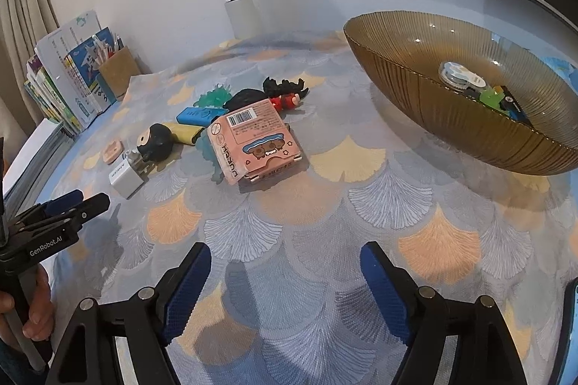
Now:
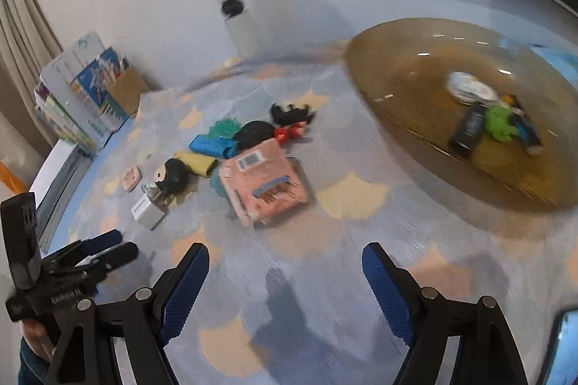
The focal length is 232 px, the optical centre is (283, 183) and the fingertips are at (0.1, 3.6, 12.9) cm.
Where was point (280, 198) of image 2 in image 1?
[272, 155]
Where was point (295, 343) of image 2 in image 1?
[285, 318]
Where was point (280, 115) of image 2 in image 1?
[274, 87]
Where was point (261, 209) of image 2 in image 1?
[250, 164]
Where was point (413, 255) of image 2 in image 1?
[416, 216]
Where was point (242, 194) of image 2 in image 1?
[231, 150]
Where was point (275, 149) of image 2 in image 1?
[269, 108]
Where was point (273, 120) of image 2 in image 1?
[266, 91]
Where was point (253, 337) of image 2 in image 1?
[235, 313]
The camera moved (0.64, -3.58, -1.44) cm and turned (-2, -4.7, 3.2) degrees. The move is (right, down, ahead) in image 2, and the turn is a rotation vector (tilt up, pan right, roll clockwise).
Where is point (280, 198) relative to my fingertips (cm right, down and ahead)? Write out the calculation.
In image 1: (272, 155)
Lens distortion: small
With the camera's turn undone = (272, 155) rotated by (2, 4.7, -3.2) degrees = (289, 147)
Disparity in y = 147 - 198 = -51 px
Pixels from centre = 147 - 183 = -36 px
Depth = (focal length · move down - pixels from centre · move ahead) / disparity = (232 · (-3.58) - (-36) · (-1.44)) / (-51) = (-830.56 - 51.84) / (-51) = -882.4 / (-51) = 17.3 cm
Right of the camera = (x - centre x) · depth / focal length = (280 - 283) · 17.3 / 232 = -0.2 cm
Down from the camera = (y - centre y) · depth / focal length = (198 - 183) · 17.3 / 232 = 1.1 cm
Offset = (right, down, depth) - fingertips = (-0.2, 1.1, 17.3) - (0.1, 3.6, 12.9) = (-0.3, -2.5, 4.4) cm
Between the fingers? no
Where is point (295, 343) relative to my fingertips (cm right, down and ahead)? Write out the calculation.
In image 1: (285, 318)
Lens distortion: too large to triangulate
Depth ≈ 12.4 cm
Right of the camera ≈ 0.7 cm
Down from the camera ≈ 10.3 cm
Offset = (right, down, depth) - fingertips = (0.7, 10.3, 12.4) - (0.1, 3.6, 12.9) = (0.6, 6.7, -0.5) cm
Between the fingers? no
